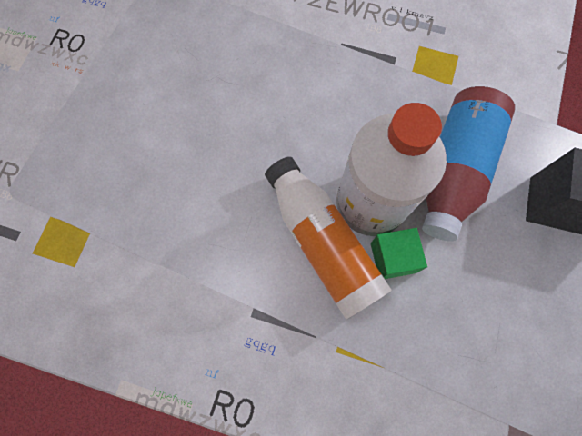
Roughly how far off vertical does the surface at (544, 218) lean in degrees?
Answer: 0
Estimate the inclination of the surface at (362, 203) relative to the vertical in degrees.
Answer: 0
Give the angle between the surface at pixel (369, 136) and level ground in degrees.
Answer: 55
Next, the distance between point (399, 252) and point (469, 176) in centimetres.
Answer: 8.5
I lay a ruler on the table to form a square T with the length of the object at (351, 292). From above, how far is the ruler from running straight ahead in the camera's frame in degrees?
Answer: 59
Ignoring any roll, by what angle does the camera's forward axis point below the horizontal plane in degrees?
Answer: 74
